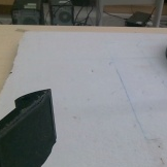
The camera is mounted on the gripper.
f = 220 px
- Tell me the distance between the camera and pixel (28, 67). (in cm) Round it.
- 32 centimeters
- Is pixel (67, 3) or is pixel (166, 146) the farther one from the camera?
- Pixel (67, 3)
- From pixel (166, 146), how far is pixel (28, 67)? (in cm) Round it.
- 21 centimeters
